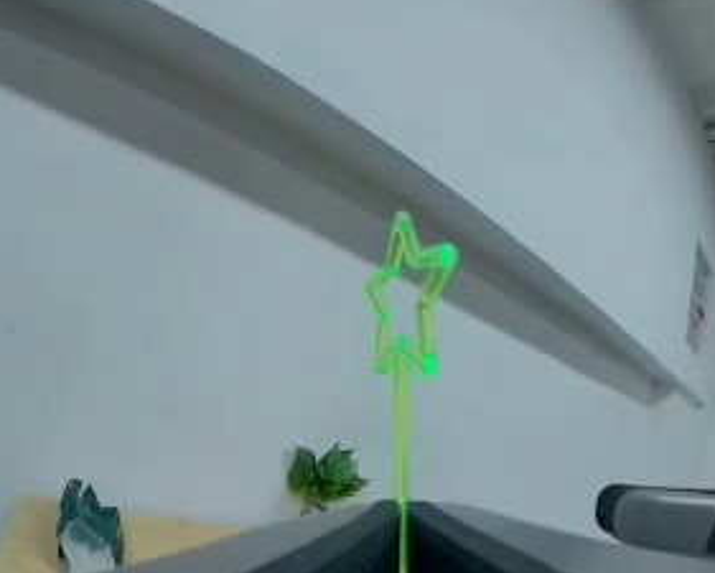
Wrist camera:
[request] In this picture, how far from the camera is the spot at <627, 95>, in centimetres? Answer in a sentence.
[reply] It's 121.2 cm away.
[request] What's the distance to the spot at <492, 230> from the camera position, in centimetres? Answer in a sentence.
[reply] I'd say 84.0 cm.
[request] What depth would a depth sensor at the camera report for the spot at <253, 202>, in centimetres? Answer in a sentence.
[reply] I'd estimate 71.7 cm.
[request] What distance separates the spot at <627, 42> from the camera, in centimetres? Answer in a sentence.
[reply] Its depth is about 125.5 cm.
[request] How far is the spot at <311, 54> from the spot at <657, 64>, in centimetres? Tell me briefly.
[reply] Somewhere around 191.6 cm.
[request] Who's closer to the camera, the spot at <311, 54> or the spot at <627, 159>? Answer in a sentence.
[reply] The spot at <311, 54> is closest.
